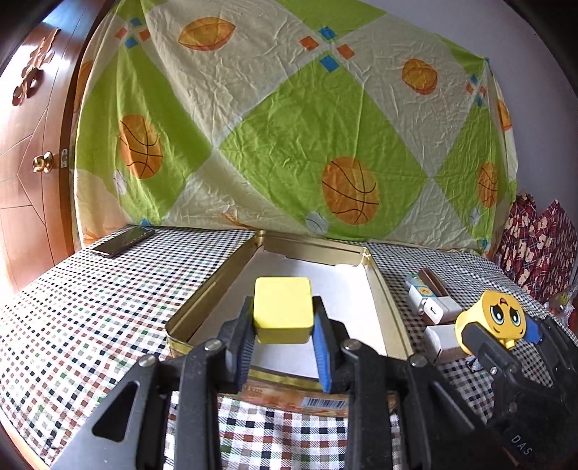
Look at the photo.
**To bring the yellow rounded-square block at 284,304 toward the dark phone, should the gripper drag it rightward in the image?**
no

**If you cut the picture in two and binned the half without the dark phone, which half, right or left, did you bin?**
right

